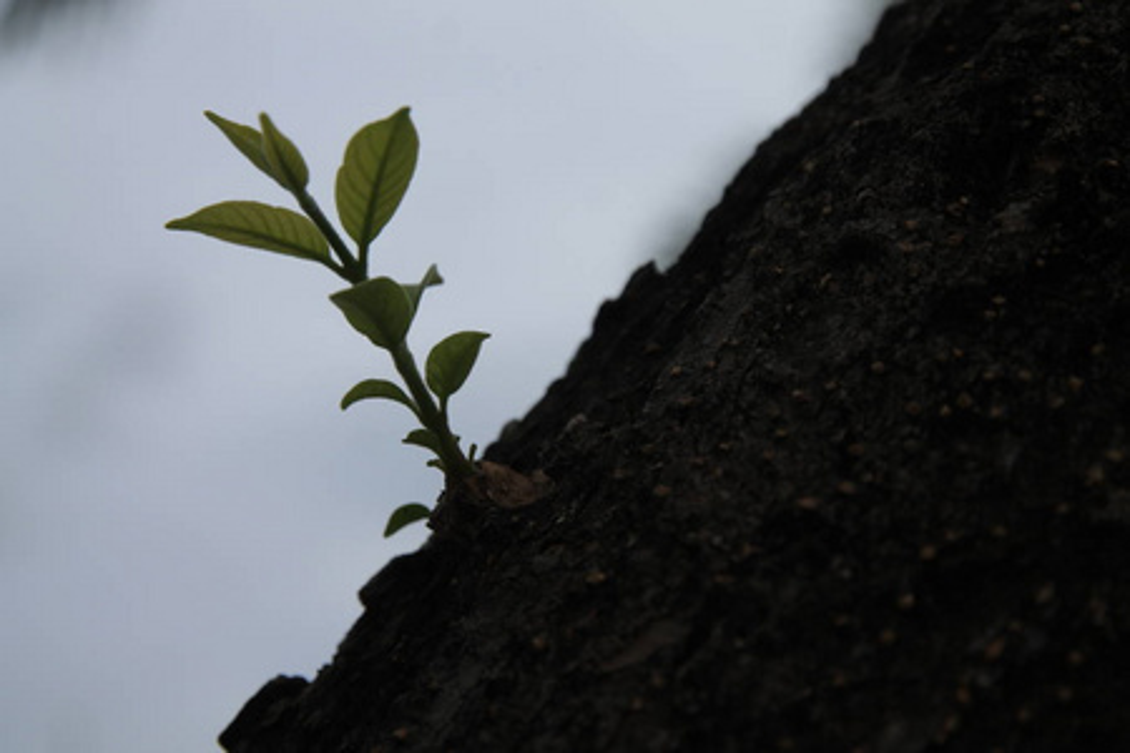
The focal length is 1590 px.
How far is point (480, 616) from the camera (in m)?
0.36
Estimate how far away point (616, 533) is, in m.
0.35
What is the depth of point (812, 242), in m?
0.39
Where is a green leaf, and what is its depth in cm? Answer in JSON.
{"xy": [257, 229], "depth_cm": 38.2}
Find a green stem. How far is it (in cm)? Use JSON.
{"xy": [433, 415], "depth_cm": 39.7}
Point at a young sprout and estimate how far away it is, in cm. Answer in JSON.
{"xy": [362, 299], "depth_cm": 37.0}
